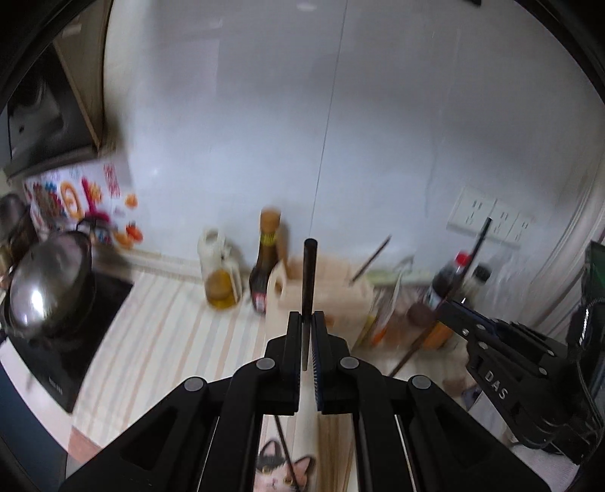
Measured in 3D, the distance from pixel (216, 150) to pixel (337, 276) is 27.2 cm.
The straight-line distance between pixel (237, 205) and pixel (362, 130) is 24.3 cm.
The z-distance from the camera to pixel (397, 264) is 43.1 cm.
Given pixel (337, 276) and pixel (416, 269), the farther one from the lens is pixel (416, 269).
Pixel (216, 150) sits 32.5 cm from the camera.
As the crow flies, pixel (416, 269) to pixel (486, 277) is 16.6 cm.
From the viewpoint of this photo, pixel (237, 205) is 39.1 cm away.
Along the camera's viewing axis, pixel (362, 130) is 28.9 cm out.
